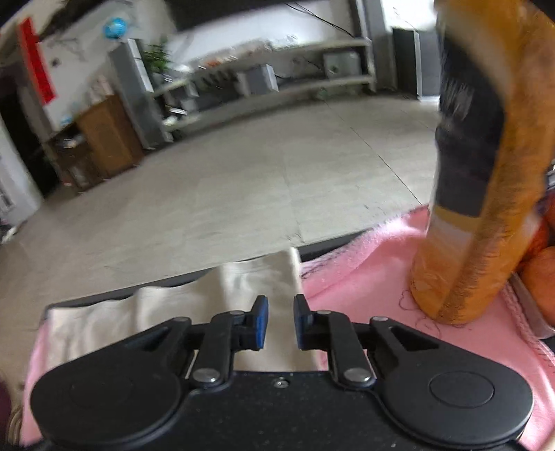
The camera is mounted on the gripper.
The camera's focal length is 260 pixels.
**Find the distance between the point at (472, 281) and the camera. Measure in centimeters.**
The point at (472, 281) sits about 13.6 cm away.

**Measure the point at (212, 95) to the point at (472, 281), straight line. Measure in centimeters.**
They're about 195.5 cm apart.

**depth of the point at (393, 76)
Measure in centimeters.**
Somewhere near 154.1 cm.

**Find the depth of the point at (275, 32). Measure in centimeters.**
Around 141.5 cm.

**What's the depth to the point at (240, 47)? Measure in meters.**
That's 1.426 m.

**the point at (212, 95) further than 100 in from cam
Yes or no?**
no

